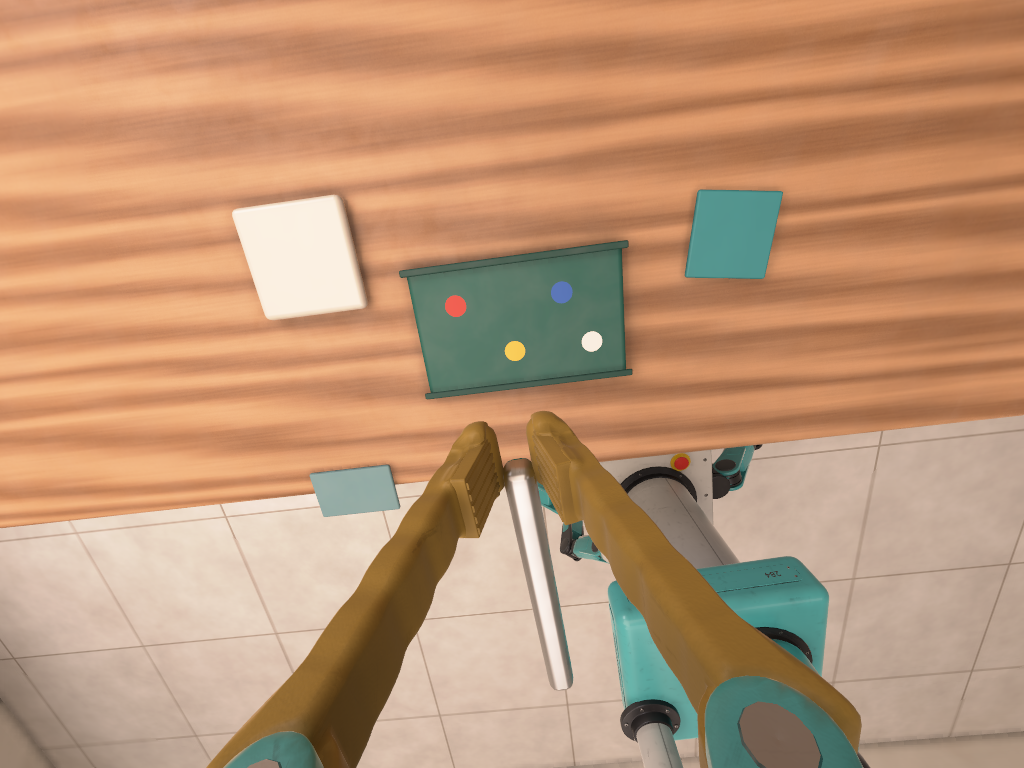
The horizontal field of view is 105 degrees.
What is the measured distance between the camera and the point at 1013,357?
473mm

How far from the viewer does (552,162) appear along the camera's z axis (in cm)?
40.8

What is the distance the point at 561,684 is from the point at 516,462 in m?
0.14

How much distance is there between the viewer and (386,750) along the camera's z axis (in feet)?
6.32

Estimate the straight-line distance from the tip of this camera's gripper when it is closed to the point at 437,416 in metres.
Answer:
0.34

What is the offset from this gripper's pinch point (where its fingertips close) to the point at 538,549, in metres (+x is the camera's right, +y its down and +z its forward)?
(0.011, 0.046, 0.004)

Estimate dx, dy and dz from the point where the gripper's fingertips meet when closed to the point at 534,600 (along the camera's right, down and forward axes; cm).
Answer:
(0.9, 7.7, 1.7)

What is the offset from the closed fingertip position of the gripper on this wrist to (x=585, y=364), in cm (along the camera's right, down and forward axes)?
(8.5, -5.2, 28.9)

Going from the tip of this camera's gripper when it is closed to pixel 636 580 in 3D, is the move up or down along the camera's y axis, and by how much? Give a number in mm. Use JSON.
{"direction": "down", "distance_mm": 19}

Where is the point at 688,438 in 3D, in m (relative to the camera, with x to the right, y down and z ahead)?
(0.230, 0.071, 0.510)

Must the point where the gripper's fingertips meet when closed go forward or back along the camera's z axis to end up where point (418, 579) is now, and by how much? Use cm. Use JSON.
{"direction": "back", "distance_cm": 6.7}

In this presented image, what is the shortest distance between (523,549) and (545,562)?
0.043 ft

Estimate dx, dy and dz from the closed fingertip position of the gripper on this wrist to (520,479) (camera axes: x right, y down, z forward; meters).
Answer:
(0.002, 0.011, -0.010)

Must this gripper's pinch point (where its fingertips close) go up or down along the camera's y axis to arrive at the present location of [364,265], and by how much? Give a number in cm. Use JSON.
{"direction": "up", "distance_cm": 16.3}

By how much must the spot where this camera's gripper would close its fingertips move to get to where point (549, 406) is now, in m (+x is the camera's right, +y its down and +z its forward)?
(0.046, -0.001, 0.321)

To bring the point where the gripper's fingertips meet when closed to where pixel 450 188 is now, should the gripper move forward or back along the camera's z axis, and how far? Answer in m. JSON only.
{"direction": "forward", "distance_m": 0.241}

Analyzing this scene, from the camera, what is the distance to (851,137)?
0.40 m

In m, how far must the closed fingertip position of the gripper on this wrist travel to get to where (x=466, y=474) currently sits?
0.04

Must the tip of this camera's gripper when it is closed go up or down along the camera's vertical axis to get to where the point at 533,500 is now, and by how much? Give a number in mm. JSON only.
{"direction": "down", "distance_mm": 21}
